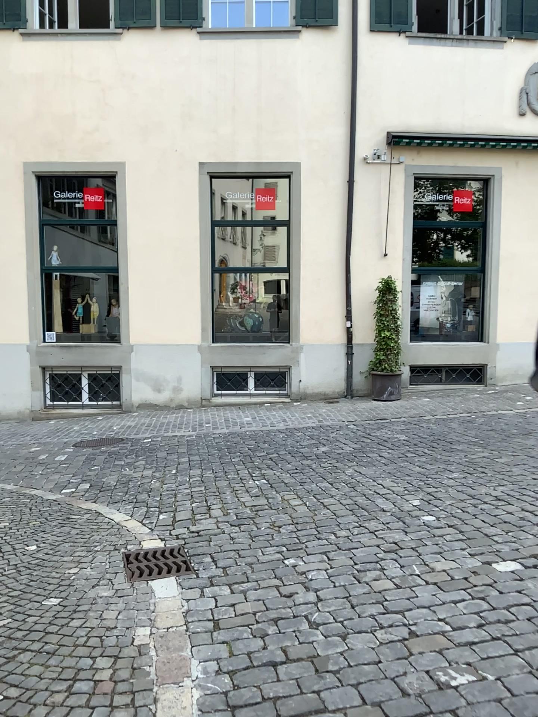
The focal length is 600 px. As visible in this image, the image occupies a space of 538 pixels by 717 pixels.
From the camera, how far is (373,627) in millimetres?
2738

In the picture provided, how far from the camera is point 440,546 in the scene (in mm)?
3646

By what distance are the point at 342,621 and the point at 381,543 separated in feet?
3.35

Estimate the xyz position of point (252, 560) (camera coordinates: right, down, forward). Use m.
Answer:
(-0.11, 1.25, 3.65)

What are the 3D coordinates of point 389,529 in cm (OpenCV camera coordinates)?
(80, 116, 401)

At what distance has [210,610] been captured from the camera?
9.87ft

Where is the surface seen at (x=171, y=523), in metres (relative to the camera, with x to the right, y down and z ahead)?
(-0.73, 1.24, 4.42)

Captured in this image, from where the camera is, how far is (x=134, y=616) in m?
2.99

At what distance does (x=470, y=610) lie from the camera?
9.24ft

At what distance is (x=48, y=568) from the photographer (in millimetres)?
3625

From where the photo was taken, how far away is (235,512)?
15.2 feet

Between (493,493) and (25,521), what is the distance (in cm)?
359

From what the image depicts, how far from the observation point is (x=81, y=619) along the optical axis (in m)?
2.97

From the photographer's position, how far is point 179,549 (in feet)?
12.7
